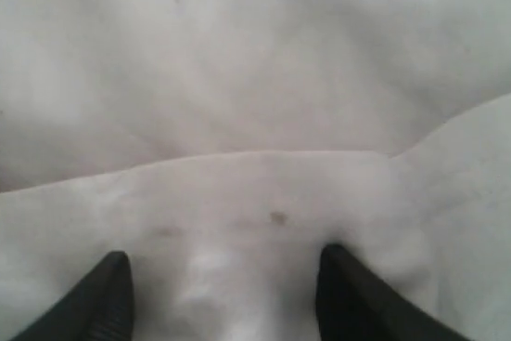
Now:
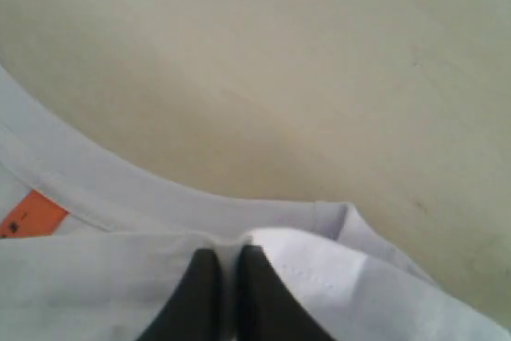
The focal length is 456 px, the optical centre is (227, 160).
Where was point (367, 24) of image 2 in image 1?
out of view
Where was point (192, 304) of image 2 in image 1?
on the gripper
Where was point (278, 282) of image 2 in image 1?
on the gripper
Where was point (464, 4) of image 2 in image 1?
out of view
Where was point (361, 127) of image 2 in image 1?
out of view
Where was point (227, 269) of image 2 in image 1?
on the gripper
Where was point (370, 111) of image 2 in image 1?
out of view
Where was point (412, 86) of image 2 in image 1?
out of view
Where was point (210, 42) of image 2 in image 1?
out of view
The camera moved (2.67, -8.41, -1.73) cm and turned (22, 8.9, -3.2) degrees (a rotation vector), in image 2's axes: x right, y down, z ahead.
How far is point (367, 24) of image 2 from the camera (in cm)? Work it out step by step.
Match in image 1: out of view, so can't triangulate
Estimated depth ≈ 20.1 cm
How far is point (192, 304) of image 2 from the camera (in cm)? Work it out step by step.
Match in image 1: it moves with the camera, so can't triangulate
Estimated depth ≈ 8.7 cm
